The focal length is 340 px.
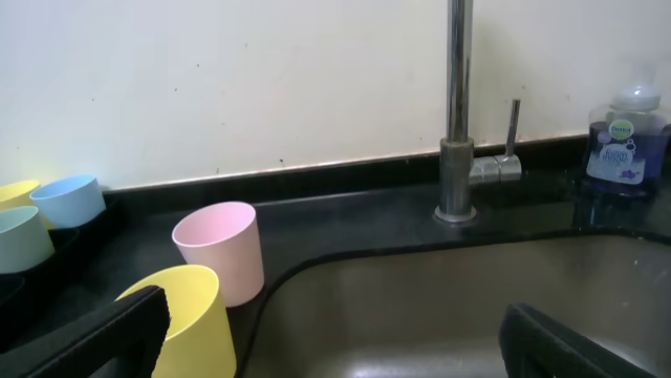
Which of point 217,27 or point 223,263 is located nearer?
point 223,263

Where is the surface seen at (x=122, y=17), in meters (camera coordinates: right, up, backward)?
(-0.267, 0.221, -0.430)

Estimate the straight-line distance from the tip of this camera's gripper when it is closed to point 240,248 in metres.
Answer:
0.225

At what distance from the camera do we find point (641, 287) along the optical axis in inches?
11.57

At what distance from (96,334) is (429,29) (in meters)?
0.463

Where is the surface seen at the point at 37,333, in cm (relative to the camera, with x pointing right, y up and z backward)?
(-28.7, -13.6, -33.0)

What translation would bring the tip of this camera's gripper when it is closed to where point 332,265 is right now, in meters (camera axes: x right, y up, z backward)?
(-0.001, -0.042, -0.265)

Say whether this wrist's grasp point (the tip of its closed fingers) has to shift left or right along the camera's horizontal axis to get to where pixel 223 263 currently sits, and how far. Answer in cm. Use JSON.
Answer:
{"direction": "left", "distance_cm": 9.7}

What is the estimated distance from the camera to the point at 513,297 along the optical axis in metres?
0.307

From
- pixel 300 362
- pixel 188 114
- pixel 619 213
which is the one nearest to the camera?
pixel 300 362

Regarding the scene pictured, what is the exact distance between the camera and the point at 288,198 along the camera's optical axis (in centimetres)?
51.3

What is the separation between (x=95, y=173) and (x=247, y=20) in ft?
1.086

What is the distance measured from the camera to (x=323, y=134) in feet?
1.604

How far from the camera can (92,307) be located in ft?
1.168

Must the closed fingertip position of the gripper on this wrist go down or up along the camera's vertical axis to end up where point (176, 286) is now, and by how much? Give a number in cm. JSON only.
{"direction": "down", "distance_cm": 3.8}

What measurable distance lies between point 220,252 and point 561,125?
0.478 meters

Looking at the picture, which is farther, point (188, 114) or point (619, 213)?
point (188, 114)

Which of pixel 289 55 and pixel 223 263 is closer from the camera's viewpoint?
pixel 223 263

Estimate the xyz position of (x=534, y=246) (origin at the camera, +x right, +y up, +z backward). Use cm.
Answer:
(20.1, -5.4, -34.3)

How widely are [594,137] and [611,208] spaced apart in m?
0.093

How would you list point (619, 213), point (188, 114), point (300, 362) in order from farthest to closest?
1. point (188, 114)
2. point (619, 213)
3. point (300, 362)

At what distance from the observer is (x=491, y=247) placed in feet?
1.128

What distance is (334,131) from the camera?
0.487 meters

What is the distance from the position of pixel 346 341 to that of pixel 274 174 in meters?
0.273

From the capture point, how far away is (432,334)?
0.951ft

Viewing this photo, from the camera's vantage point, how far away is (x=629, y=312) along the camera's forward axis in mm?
277

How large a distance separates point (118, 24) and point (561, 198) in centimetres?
59.3
